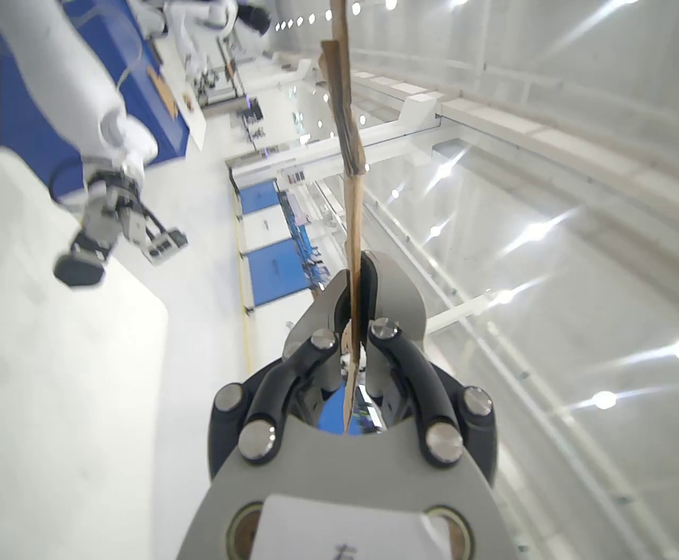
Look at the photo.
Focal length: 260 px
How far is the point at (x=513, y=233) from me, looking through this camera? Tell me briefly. From the lens, the point at (x=513, y=233) is about 3.969 m away.
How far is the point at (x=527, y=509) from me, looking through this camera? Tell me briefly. From the lens, the point at (x=527, y=509) is about 4.103 m away.
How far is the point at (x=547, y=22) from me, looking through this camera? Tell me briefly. From the lens, the point at (x=547, y=22) is about 2.710 m away.
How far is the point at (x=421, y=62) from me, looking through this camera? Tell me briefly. From the lens, the point at (x=421, y=62) is about 4.502 m away.
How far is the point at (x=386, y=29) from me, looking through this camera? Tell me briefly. From the lens, the point at (x=386, y=29) is about 4.895 m away.
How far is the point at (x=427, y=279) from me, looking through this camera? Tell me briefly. From the lens, the point at (x=427, y=279) is about 5.487 m away.
